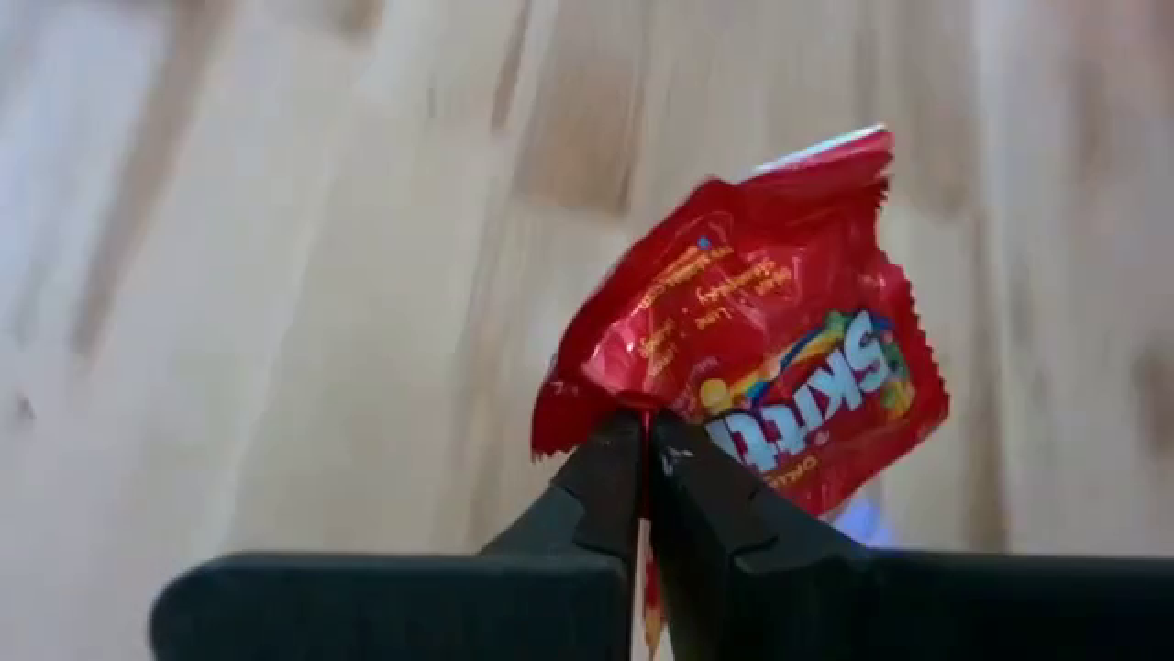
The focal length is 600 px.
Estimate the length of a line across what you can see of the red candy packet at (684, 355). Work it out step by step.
True size ~ 7.2 cm
Edges: (542, 387), (912, 306)
Size in the image = sqrt((912 - 542)**2 + (387 - 306)**2) = 379 px
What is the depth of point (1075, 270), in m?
0.215
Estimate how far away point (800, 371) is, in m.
0.106
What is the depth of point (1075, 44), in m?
0.248
